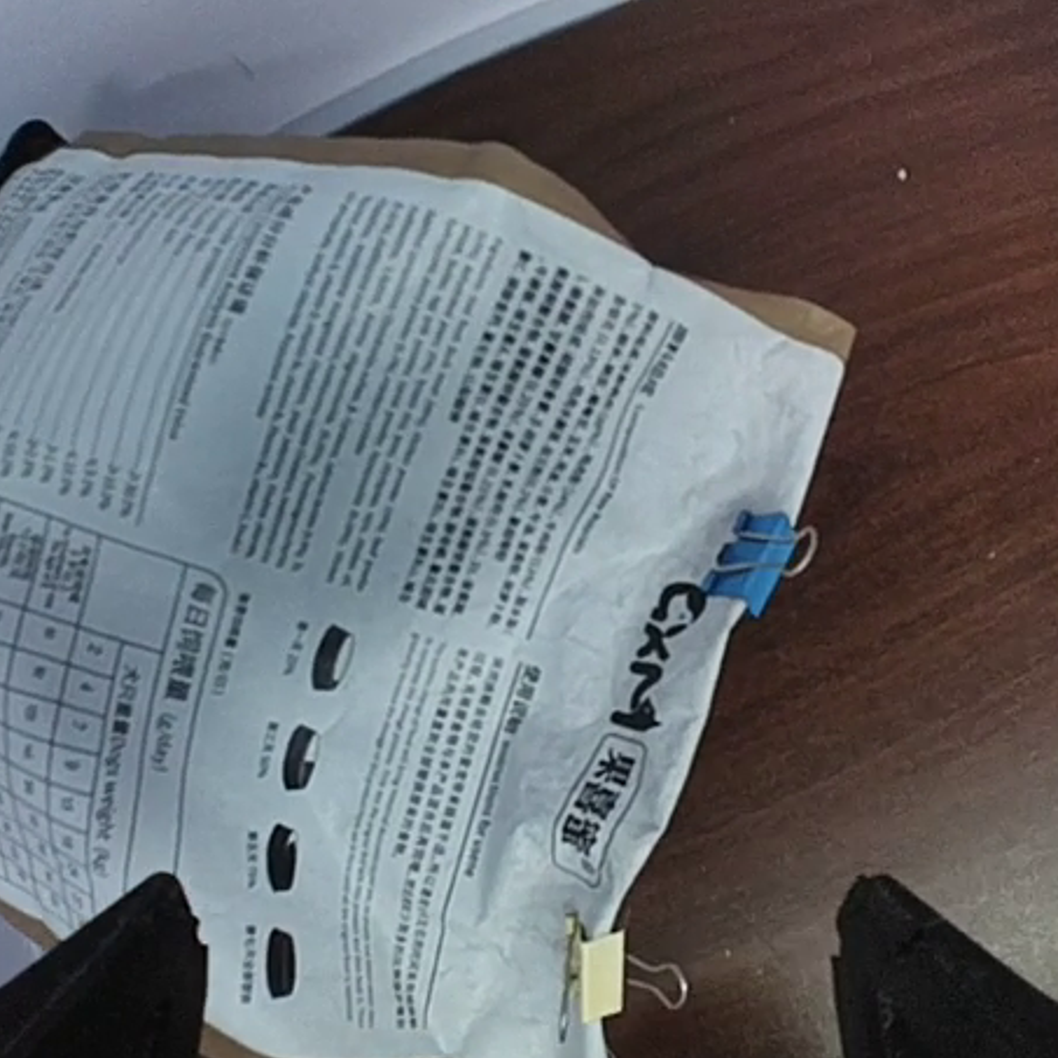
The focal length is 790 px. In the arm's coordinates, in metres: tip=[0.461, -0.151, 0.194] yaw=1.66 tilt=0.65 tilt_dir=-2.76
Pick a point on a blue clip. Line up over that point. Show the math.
Blue clip: pixel (748, 573)
Spot straight below the gripper: (599, 818)
Error right in the picture ≈ 0.036 m
Error up in the picture ≈ 0.059 m
Picture right, in the arm's axes = (cos(yaw), sin(yaw)) = (cos(1.66), sin(1.66)) = (-0.089, 0.996)
Picture up, in the arm's axes = (-sin(yaw), cos(yaw)) = (-0.996, -0.089)
Move = error right × picture right + error up × picture up = 0.036 × (-0.089, 0.996) + 0.059 × (-0.996, -0.089) = (-0.062, 0.031) m
New position = tip + move = (0.461, -0.151) + (-0.062, 0.031) = (0.399, -0.120) m
Length of the move = √((-0.062)² + 0.031²) = 0.069 m
Lined up before the move (within 0.02 m)? 0.069 ≥ 0.02, so no
